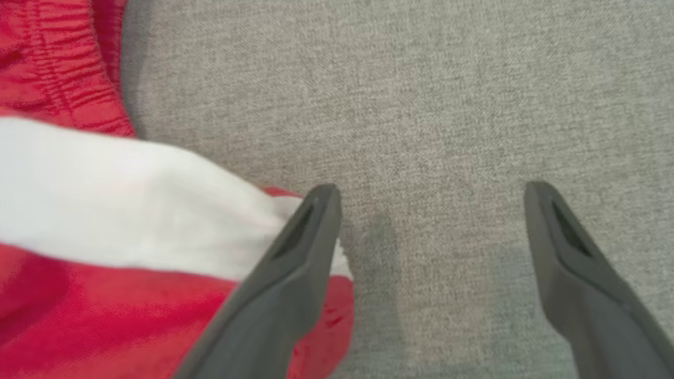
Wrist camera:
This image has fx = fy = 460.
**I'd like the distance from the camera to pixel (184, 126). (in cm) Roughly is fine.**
16 centimeters.

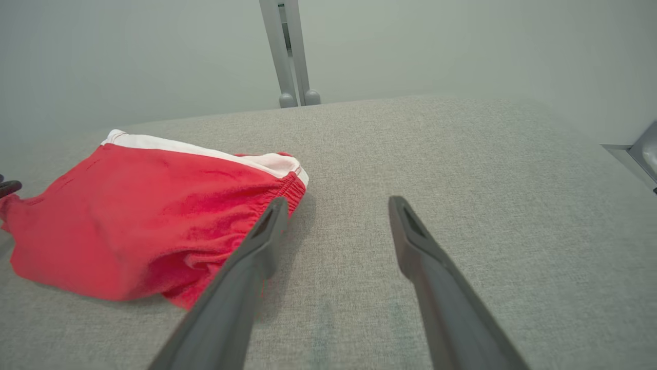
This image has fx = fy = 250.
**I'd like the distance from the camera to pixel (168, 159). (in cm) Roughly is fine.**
24 centimeters.

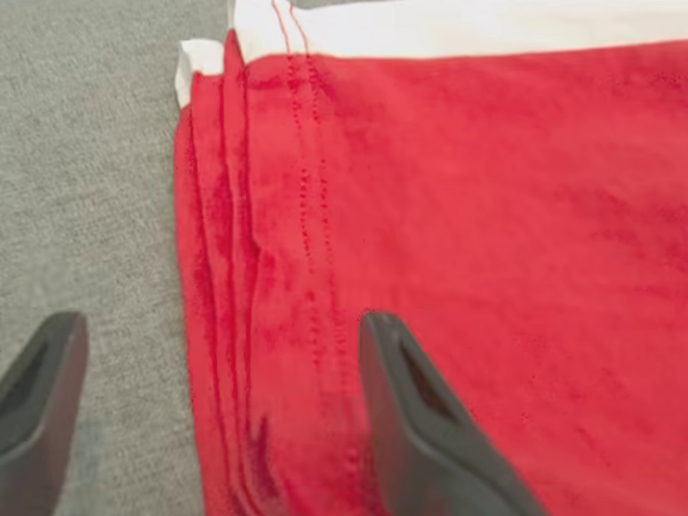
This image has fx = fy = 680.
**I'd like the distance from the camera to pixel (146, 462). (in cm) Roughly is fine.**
12 centimeters.

